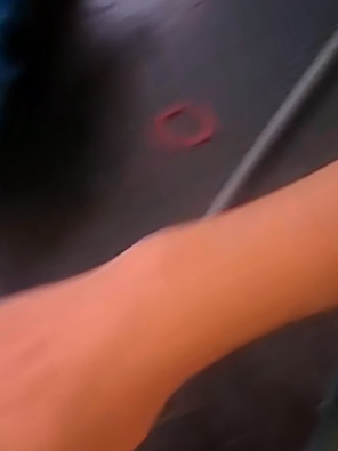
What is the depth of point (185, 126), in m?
0.50
